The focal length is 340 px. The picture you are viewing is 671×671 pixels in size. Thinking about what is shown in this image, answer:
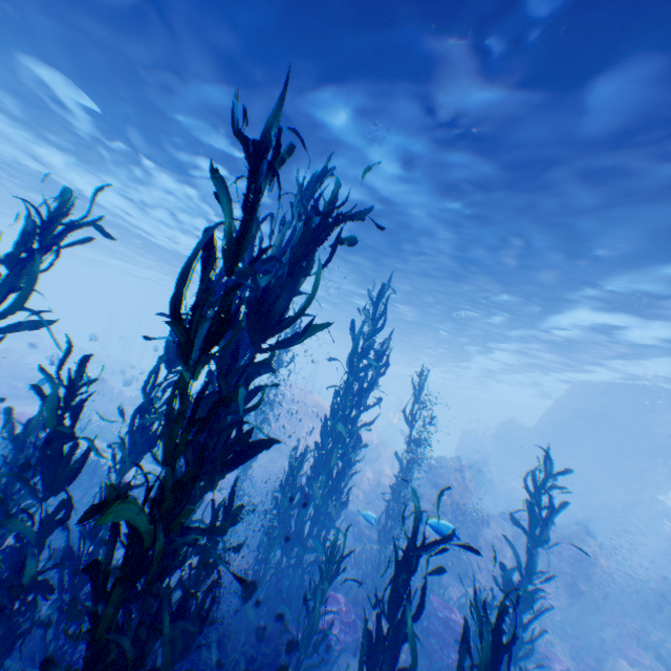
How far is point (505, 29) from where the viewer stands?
575 cm

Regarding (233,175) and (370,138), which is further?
(233,175)

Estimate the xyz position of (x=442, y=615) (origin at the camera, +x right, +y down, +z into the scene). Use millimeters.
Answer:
(2838, 7406, 8859)

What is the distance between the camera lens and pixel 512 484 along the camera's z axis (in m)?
25.8

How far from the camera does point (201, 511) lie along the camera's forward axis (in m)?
12.4

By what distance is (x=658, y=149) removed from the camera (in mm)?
6953

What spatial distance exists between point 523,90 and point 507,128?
0.93m

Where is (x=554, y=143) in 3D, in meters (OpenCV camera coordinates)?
(4.91, -4.33, 7.54)

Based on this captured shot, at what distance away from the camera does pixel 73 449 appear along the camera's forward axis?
343cm

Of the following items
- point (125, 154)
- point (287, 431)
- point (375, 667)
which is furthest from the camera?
point (287, 431)

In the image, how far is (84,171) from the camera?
17.1 metres

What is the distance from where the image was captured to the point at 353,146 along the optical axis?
9.55 m

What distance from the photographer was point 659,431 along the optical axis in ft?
71.3

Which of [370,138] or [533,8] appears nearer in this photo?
[533,8]

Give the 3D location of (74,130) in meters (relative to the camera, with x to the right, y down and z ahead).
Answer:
(-10.45, -8.22, 13.45)

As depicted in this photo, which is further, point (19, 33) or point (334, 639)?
point (19, 33)

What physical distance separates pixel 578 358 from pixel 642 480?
928 cm

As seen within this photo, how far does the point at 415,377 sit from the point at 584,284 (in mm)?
55153

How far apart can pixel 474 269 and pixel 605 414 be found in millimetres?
19798

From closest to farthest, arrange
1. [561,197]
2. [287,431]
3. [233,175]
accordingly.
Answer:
1. [561,197]
2. [233,175]
3. [287,431]

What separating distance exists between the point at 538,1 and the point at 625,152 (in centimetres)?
388

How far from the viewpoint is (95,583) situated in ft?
8.23

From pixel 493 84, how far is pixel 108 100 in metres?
11.7
